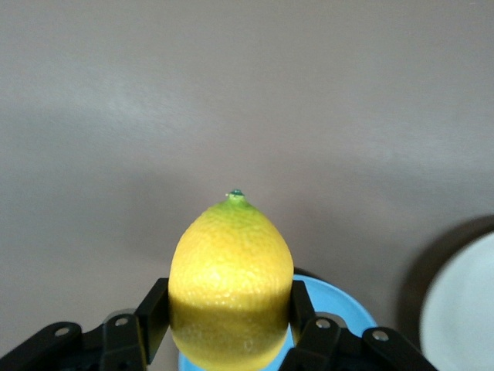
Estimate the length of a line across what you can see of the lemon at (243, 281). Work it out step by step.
True size ~ 5.6 cm
Opposite edges: (168, 281), (292, 281)
Size in the image = 292 - 168 = 124 px
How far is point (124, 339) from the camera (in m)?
0.106
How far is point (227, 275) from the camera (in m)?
0.120
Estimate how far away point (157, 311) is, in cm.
13.6
